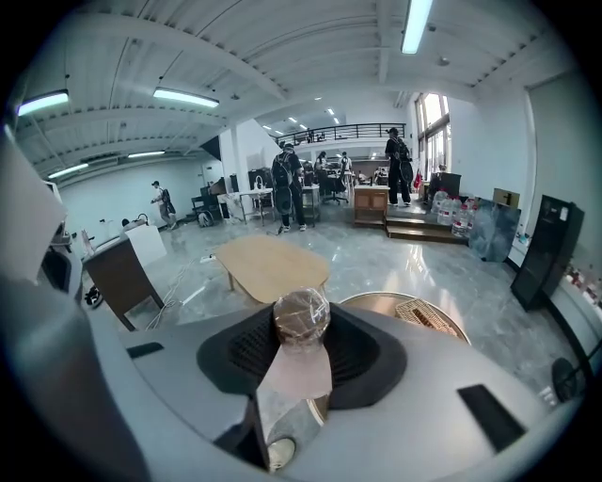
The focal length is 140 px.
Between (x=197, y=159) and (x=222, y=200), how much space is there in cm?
366.3

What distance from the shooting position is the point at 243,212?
3610mm

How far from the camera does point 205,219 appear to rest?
3667 mm

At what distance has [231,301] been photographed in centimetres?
120.8

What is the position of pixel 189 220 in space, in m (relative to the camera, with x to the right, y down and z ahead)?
(-4.530, -0.600, 4.801)

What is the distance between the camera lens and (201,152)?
5.007 meters

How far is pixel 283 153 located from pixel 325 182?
1489 millimetres

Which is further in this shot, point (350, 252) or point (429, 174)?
point (429, 174)

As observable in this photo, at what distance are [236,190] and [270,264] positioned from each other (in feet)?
13.131

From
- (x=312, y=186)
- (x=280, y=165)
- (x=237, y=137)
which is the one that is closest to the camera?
(x=280, y=165)

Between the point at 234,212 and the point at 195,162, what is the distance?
3.976m

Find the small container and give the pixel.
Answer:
(301, 318)

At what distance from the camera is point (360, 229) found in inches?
104.91

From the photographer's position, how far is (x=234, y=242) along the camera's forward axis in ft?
4.272

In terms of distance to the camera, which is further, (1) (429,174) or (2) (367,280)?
(1) (429,174)

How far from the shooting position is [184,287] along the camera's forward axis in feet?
4.470

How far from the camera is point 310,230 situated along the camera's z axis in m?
2.829

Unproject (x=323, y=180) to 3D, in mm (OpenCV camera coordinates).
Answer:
(519, -1413, 3462)
